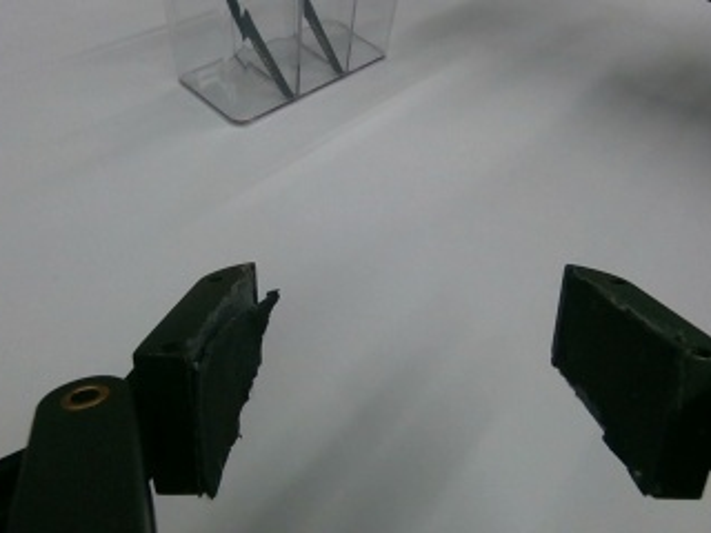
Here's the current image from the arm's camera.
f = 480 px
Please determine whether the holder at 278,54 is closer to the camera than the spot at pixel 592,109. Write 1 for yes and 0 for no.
1
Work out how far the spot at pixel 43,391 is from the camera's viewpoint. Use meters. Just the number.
0.171
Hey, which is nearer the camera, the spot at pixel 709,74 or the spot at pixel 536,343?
spot at pixel 536,343
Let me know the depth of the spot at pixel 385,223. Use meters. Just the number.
0.237
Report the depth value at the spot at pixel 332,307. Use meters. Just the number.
0.205
